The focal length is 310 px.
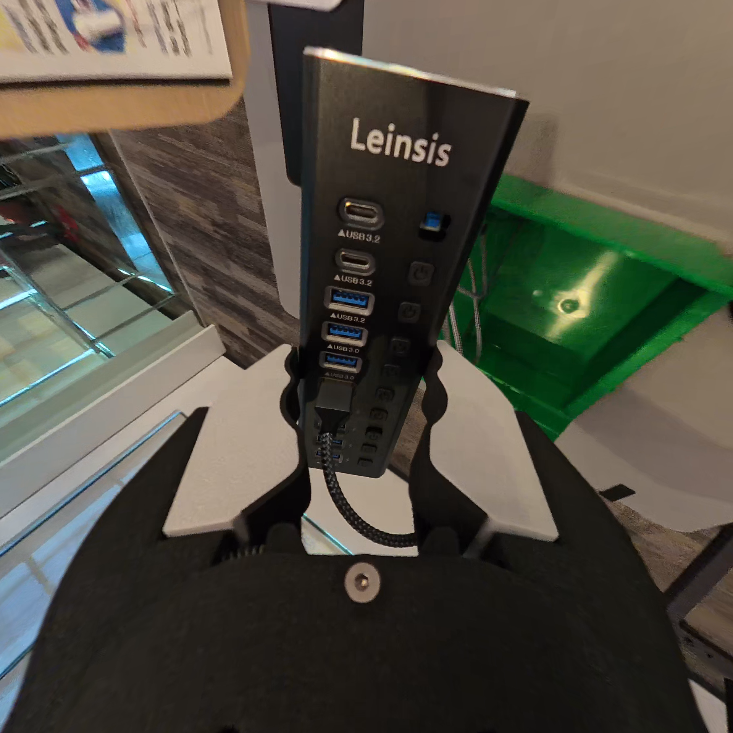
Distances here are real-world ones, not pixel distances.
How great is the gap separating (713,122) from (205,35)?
0.337 m

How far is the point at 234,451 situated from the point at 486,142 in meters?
0.095

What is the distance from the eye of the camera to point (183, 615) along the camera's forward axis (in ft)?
0.148

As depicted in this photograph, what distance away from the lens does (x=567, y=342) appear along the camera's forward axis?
0.351m

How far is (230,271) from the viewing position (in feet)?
7.214

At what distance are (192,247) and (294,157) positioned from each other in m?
2.319

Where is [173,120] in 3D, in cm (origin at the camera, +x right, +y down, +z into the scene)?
(-14.1, -18.0, 22.5)

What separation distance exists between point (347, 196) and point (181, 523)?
3.34 inches

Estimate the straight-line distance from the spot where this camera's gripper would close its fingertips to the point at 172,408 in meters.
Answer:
3.396

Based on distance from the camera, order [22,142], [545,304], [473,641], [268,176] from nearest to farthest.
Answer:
[473,641] < [545,304] < [268,176] < [22,142]

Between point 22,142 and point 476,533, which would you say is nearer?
point 476,533

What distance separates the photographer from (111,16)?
0.581 feet

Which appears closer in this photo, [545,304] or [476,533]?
[476,533]

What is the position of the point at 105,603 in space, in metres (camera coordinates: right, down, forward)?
(-0.042, 0.038, 0.050)

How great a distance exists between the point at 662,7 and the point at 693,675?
2666 mm

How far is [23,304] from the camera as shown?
3.753 meters

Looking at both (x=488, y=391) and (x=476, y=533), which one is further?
(x=488, y=391)

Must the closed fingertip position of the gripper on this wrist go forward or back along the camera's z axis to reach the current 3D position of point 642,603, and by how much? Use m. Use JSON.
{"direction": "back", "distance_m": 0.093}

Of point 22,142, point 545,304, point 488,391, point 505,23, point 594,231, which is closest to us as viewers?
point 488,391

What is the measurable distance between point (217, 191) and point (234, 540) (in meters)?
2.085

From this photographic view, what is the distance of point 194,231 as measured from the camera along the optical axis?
6.991 feet

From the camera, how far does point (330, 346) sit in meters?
0.114

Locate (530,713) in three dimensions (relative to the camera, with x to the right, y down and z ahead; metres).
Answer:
(0.020, 0.043, 0.038)

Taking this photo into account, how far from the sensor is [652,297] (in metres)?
0.280

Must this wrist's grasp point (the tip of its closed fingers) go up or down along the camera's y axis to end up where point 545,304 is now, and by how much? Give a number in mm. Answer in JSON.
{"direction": "up", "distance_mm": 60}

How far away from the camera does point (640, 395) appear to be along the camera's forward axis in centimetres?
34.2

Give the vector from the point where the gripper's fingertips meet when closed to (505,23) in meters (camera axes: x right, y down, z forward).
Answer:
(0.104, -0.245, 0.083)
